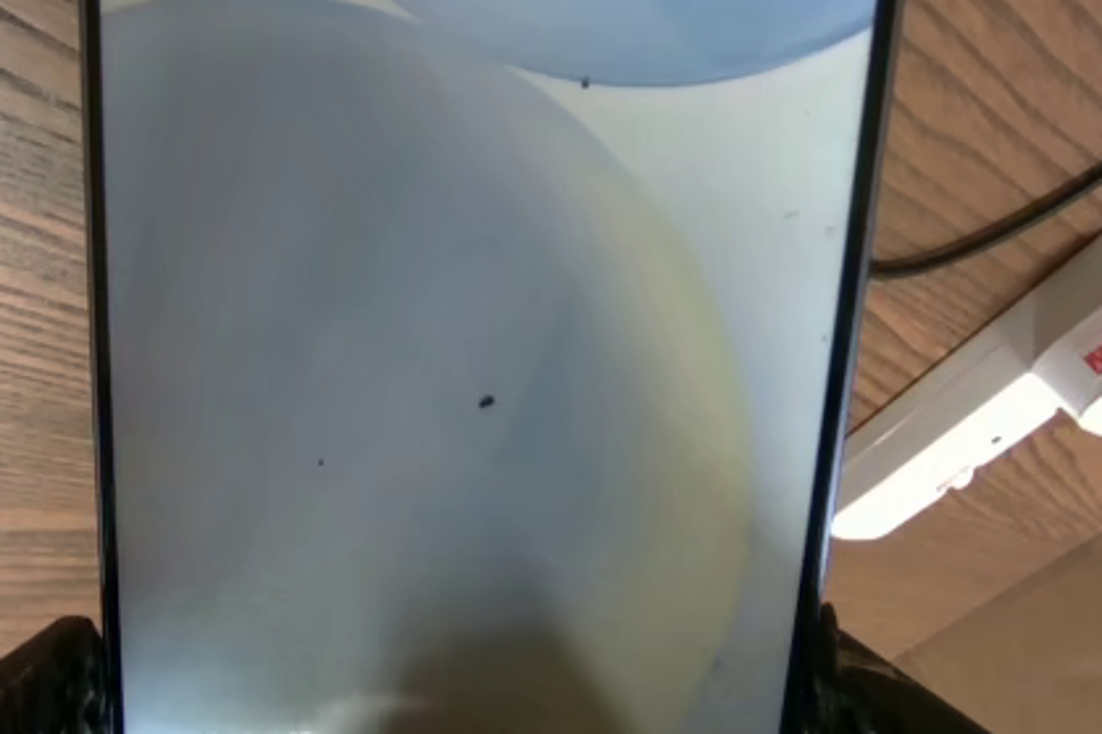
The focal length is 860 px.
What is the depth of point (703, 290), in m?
0.08
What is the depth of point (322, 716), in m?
0.09
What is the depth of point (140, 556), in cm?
8.9
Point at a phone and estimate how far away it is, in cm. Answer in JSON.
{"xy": [482, 114], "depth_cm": 7.5}
